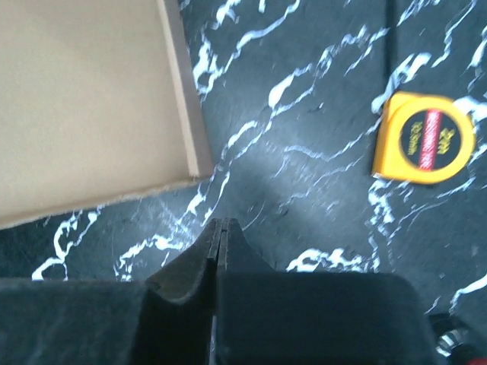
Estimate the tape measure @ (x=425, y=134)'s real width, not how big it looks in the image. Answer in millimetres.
About 59 mm.
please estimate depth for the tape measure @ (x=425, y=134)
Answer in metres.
Its depth is about 0.212 m.
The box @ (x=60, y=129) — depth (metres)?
Roughly 0.247 m.
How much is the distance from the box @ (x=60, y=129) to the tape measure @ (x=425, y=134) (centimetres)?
Roughly 25.8 cm.
